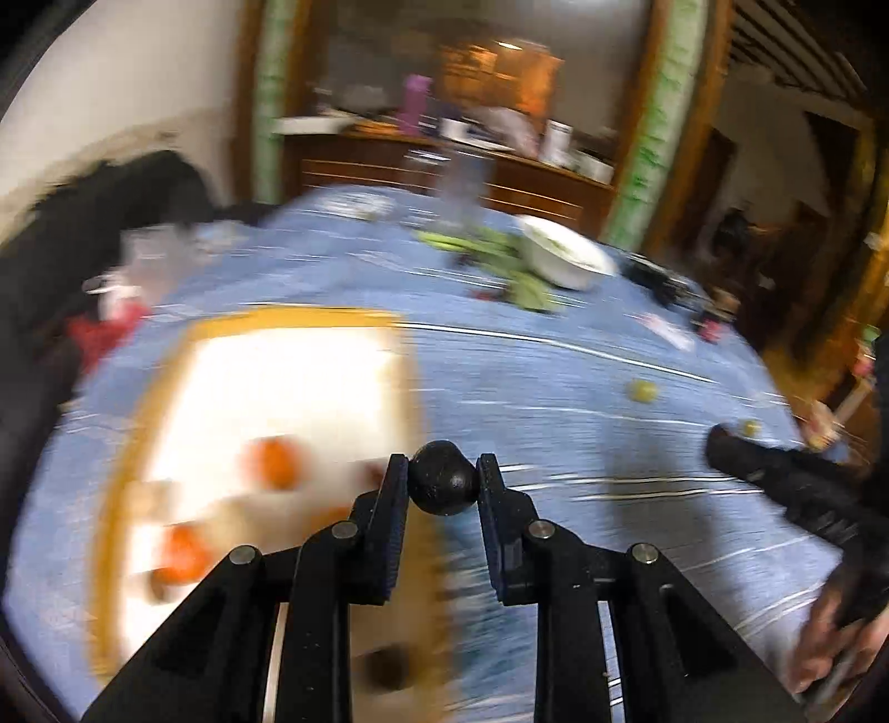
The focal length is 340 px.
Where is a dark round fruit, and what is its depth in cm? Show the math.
Pixel: (443, 483)
Edges: (416, 452), (465, 509)
Apparent span = sqrt((465 - 416)**2 + (509 - 452)**2) = 75 px
Physical span ~ 2.7 cm
Distance from the camera = focal length * physical span / apparent span = 340 * 2.7 / 75 = 12.2 cm
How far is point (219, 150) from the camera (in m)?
1.065
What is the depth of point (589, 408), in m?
0.292
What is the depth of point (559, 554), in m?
0.064
